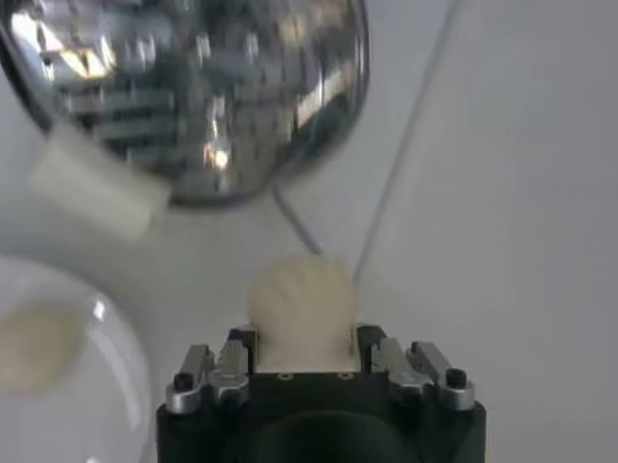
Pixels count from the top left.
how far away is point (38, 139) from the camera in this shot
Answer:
16.6 inches
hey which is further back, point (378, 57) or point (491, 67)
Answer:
Point (491, 67)
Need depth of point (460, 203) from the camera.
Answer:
29.1 inches
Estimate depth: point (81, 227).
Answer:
17.2 inches
